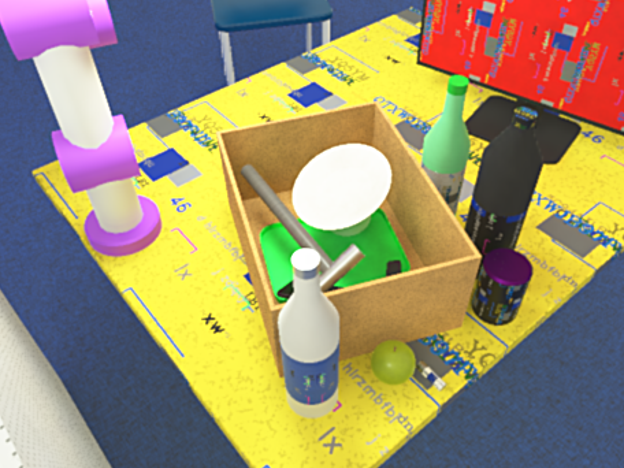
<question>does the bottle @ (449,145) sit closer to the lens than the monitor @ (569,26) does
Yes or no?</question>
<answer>yes</answer>
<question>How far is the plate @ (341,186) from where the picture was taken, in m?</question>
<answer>0.983 m from the camera.</answer>
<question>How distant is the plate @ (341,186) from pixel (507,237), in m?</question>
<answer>It comes to 0.279 m.</answer>
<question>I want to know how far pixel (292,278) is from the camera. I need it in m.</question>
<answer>Looks like 0.998 m.</answer>
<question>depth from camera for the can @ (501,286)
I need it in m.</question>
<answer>0.857 m, roughly.</answer>
